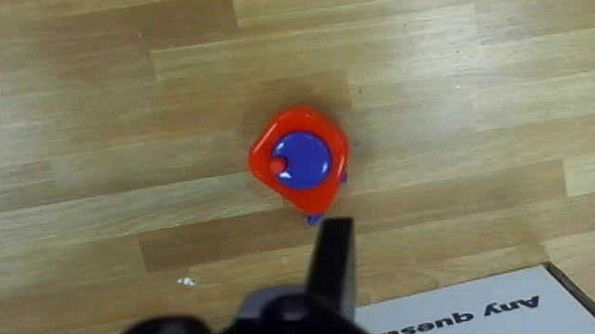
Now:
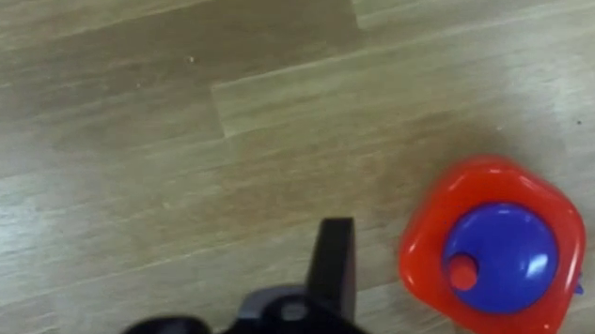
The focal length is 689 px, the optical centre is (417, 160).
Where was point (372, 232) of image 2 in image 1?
[237, 142]
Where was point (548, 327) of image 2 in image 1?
[325, 199]
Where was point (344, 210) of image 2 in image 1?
[223, 128]
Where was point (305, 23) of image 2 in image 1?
[207, 21]
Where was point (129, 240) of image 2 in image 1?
[98, 133]
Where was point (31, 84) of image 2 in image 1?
[46, 40]
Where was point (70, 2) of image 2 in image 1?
out of view
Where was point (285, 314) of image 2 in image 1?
on the gripper
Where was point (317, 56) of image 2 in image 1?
[213, 40]
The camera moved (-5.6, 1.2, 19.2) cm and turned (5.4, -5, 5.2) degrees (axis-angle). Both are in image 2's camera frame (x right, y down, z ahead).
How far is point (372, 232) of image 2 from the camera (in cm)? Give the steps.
In image 1: (237, 142)
Lens distortion: small
With the camera's turn undone = (237, 142) rotated by (-5.4, 5, -5.2) degrees = (302, 220)
Disparity in x = 302 - 372 = -70 px
Pixels from centre = 302 - 417 = -115 px
Depth = (focal length * move right - pixels from centre * move ahead) / disparity = (689 * (-5.6) - (-115) * 19.2) / (-70) = (-3858.4 - (-2208)) / (-70) = -1650.4 / (-70) = 23.6 cm
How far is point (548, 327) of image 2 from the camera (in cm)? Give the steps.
In image 1: (325, 199)
Lens distortion: small
With the camera's turn undone = (325, 199) rotated by (-5.4, 5, -5.2) degrees = (392, 270)
Disparity in x = 392 - 548 = -156 px
Pixels from centre = 392 - 417 = -25 px
Depth = (focal length * move right - pixels from centre * move ahead) / disparity = (689 * (-5.6) - (-25) * 19.2) / (-156) = (-3858.4 - (-480)) / (-156) = -3378.4 / (-156) = 21.7 cm
